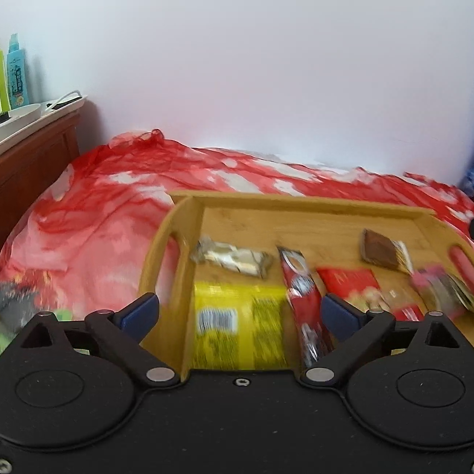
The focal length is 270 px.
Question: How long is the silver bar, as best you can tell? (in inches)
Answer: 2.8

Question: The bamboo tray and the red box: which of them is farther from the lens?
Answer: bamboo tray

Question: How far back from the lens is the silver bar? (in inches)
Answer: 9.6

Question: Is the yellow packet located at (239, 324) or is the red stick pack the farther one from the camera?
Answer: red stick pack

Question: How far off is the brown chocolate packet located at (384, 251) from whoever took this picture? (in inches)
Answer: 10.4

